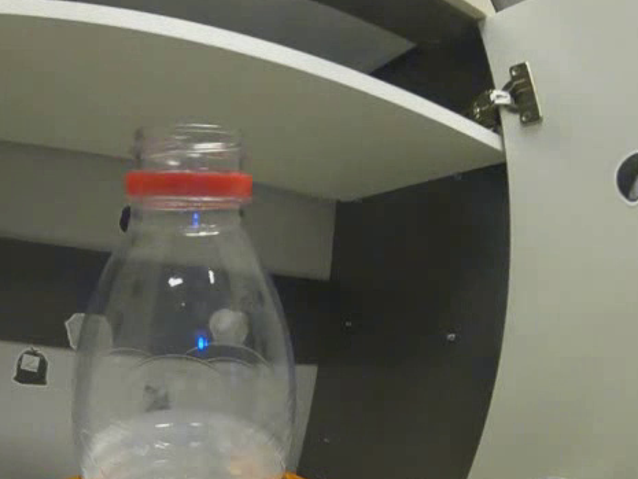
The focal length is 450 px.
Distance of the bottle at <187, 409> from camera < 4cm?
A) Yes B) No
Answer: B)
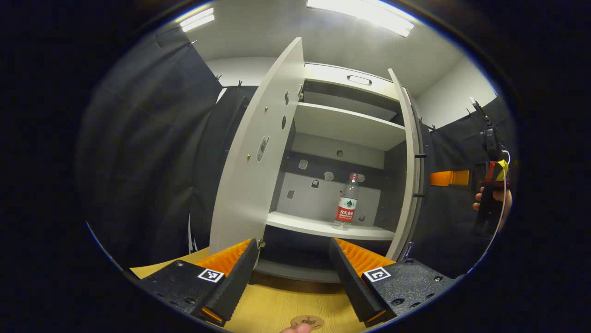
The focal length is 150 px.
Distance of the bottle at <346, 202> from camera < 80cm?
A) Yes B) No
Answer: A)
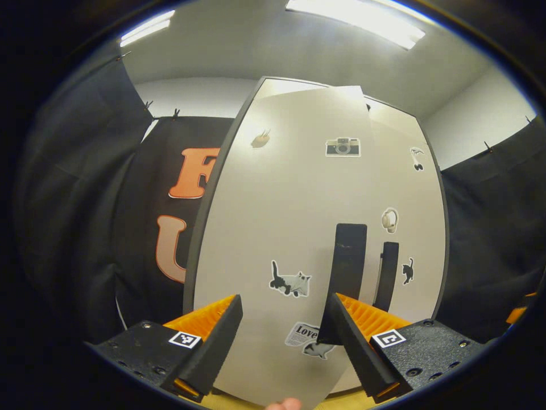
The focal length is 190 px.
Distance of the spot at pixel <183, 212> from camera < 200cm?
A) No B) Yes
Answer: B)
